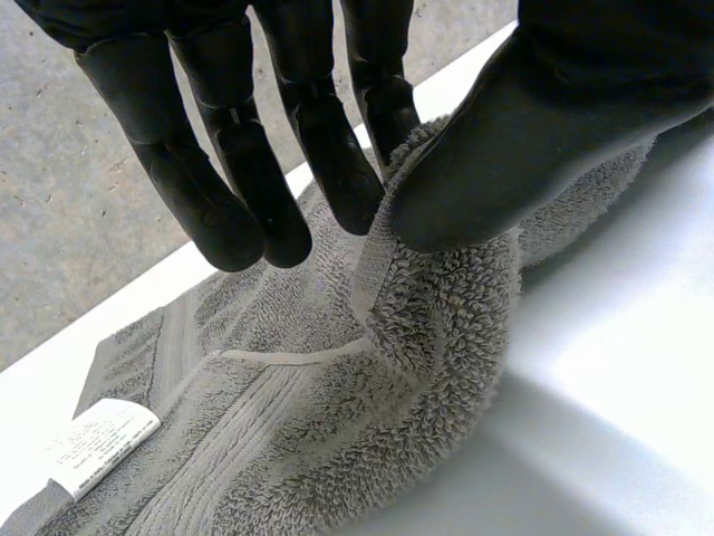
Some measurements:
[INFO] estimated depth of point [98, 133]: 0.59m
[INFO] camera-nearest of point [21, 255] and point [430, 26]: Point [21, 255]
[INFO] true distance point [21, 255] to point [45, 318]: 0.09m
